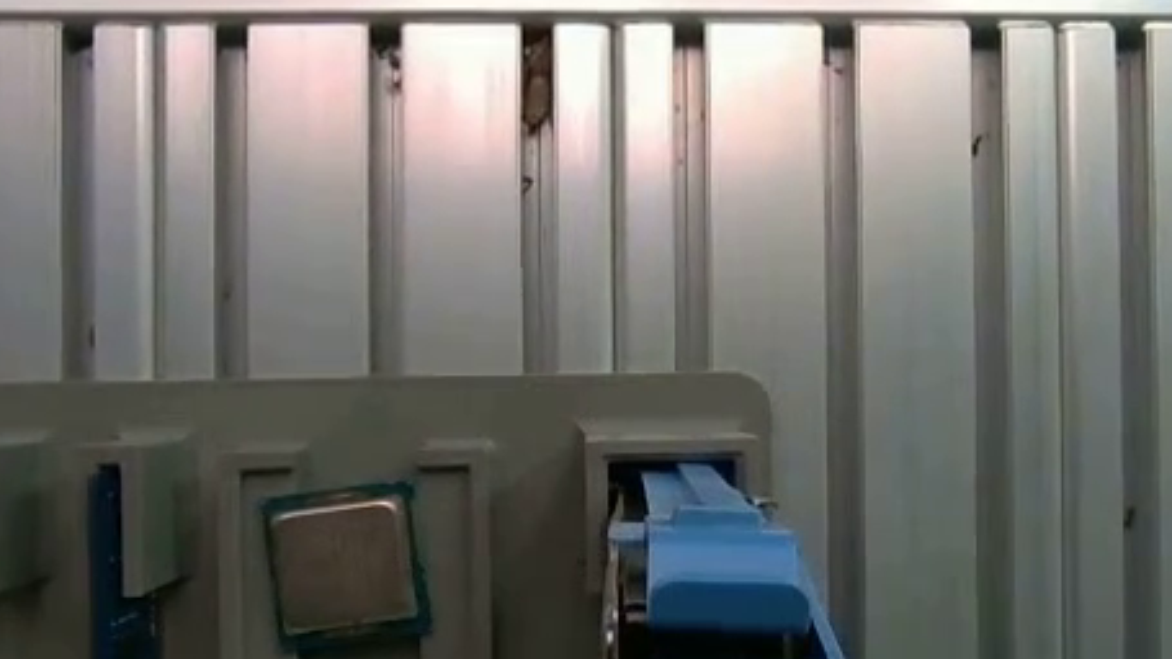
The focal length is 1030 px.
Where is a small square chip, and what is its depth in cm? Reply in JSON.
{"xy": [349, 580], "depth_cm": 24.5}
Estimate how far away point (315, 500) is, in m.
0.246
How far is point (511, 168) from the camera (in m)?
0.269
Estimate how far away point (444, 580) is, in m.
0.251
